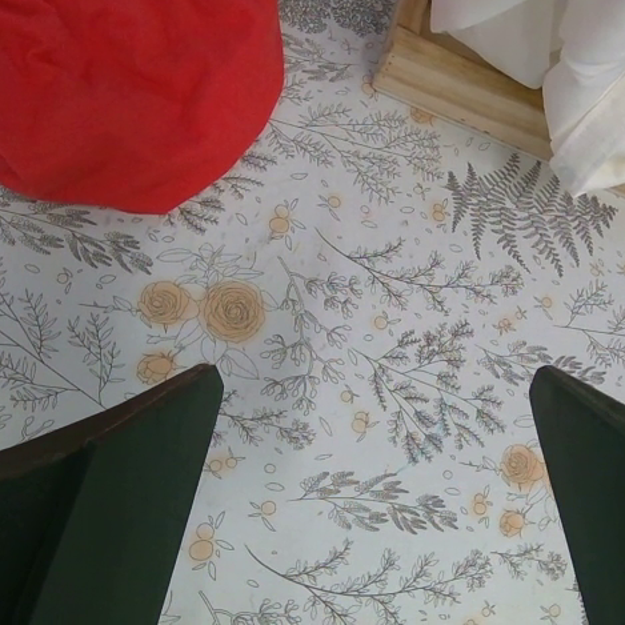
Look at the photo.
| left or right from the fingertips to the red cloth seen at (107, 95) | left |
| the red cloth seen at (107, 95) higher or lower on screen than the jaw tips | higher |
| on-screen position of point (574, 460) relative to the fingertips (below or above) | below |
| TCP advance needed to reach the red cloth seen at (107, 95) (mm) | 198 |
